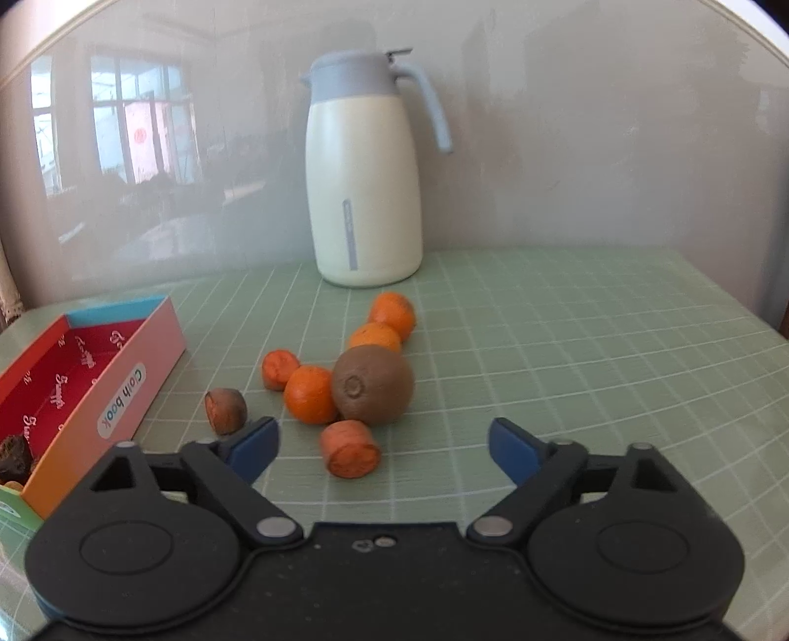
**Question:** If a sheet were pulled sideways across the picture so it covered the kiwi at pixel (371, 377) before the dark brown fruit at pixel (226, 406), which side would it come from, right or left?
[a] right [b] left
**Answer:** a

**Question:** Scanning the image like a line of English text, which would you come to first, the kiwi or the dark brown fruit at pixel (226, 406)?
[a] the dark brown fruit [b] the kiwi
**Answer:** a

